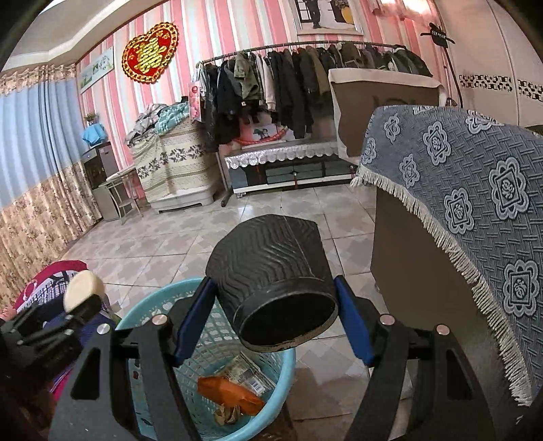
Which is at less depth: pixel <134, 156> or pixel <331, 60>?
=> pixel <331, 60>
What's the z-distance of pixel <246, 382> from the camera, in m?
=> 0.30
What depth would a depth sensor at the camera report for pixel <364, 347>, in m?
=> 0.06
